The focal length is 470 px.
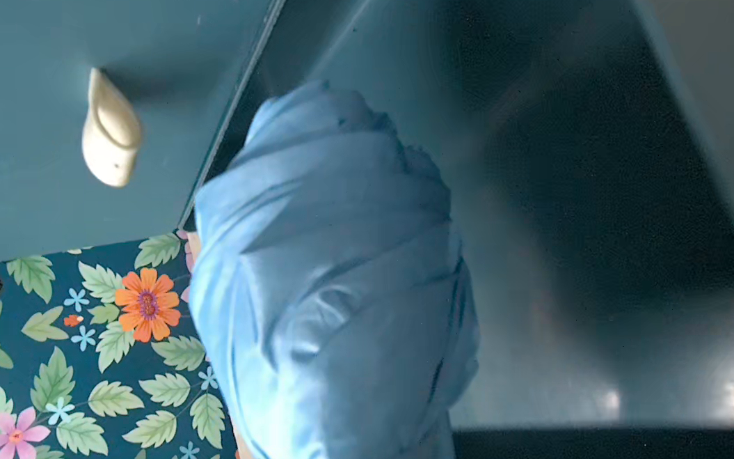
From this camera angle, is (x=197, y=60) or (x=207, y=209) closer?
(x=207, y=209)

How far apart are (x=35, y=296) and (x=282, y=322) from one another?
681mm

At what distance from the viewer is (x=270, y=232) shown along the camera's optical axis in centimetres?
8.5

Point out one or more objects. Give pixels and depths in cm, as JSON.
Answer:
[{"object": "blue folded umbrella", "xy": [332, 316], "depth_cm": 7.8}]

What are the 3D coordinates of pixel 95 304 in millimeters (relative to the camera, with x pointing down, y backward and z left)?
(101, -635, 394)

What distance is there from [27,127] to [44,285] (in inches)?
24.48

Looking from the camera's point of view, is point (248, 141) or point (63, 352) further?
point (63, 352)

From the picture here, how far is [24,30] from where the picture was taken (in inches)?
3.46

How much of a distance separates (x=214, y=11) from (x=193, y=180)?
0.074 metres

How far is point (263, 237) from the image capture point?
0.085 meters

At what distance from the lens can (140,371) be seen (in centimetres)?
64.4

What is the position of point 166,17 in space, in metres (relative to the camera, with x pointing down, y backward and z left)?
(-0.041, -0.099, 0.043)

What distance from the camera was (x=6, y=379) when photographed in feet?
1.798

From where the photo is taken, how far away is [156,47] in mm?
105

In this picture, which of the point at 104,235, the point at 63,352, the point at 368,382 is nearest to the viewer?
the point at 368,382

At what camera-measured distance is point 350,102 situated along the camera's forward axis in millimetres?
98

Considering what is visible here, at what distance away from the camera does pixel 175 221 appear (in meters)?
0.187
